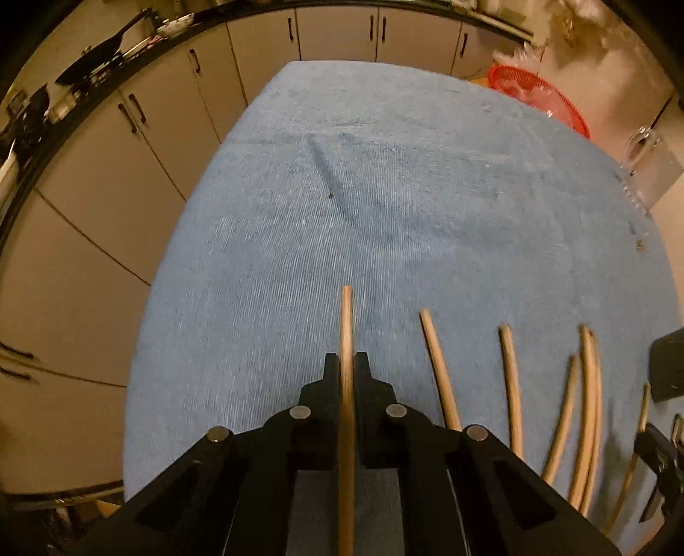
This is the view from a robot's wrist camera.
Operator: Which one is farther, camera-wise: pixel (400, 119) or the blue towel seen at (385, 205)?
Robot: pixel (400, 119)
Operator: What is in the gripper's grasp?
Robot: A thin wooden stick
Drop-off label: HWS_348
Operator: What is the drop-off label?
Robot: HWS_348
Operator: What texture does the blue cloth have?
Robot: The blue cloth has fine ribbed lines and some wrinkles.
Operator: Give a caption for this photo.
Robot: A black gripper works with thin wooden sticks over a blue cloth in a kitchen.
